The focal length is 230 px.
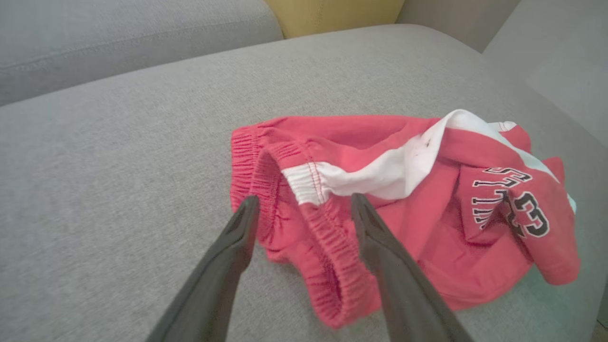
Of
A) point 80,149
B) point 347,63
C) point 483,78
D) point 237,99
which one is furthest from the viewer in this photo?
point 483,78

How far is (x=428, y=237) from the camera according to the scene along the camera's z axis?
5.55 inches

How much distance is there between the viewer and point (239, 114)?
222 mm

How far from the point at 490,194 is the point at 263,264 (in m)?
0.155

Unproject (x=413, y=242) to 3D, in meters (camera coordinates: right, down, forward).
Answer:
(0.065, 0.036, 0.136)

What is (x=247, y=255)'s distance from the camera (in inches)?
3.35

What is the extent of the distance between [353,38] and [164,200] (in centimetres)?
37.8

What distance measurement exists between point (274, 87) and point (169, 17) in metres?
0.283

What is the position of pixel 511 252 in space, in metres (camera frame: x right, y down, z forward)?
(0.138, 0.047, 0.148)

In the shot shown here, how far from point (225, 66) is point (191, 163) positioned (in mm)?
149

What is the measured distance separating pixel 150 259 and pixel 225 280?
99 millimetres

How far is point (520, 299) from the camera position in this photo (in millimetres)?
182

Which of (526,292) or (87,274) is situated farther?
(526,292)

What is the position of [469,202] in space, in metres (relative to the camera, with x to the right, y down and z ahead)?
(0.114, 0.014, 0.157)

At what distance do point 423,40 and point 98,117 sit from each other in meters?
0.519

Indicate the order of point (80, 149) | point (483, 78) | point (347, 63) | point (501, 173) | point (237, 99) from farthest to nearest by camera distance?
point (483, 78)
point (347, 63)
point (237, 99)
point (80, 149)
point (501, 173)

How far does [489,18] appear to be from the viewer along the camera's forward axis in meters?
0.517

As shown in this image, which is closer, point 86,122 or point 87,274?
point 87,274

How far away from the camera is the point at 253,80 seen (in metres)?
0.260

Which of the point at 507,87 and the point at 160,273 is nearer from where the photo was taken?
the point at 160,273

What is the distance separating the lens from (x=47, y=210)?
0.143 meters

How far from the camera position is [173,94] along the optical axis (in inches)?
8.96

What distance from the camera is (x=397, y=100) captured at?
285mm
